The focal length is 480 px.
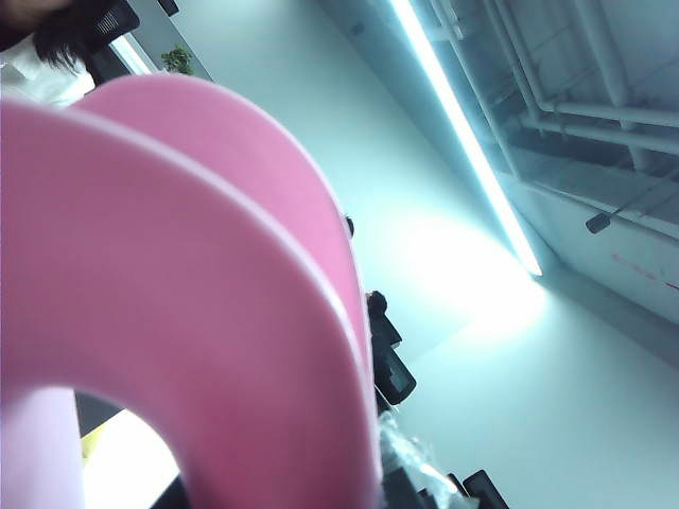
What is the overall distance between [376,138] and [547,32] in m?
1.872

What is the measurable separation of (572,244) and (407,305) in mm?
1486

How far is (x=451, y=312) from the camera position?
4.457 metres

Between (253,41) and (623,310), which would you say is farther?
(253,41)

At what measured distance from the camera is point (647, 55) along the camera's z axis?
8.206ft

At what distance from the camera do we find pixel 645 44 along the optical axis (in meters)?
2.466

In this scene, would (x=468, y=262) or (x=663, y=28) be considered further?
(x=468, y=262)

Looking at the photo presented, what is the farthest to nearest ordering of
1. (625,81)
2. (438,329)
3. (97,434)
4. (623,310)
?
(438,329) → (623,310) → (625,81) → (97,434)

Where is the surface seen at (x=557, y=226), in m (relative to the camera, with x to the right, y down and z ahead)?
(1.792, -0.225, 4.096)

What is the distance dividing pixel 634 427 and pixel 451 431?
47.26 inches

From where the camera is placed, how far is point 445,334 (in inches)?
173.74

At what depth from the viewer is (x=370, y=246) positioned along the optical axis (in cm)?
448.7

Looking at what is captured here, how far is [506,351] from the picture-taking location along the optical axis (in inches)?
154.29

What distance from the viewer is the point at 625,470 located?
292.1cm

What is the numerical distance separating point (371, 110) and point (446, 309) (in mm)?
2031

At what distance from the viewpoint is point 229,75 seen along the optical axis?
4.611 m

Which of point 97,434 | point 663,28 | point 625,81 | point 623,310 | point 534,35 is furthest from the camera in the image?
point 623,310

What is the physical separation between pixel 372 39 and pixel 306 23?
2.250ft

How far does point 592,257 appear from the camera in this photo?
390.3 cm

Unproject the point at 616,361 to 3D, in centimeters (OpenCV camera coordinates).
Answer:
(192.8, 76.9, 344.5)

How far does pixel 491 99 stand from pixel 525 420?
8.023 feet

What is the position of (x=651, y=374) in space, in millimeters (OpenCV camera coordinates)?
(2070, 824, 3272)

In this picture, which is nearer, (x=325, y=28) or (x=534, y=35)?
(x=534, y=35)
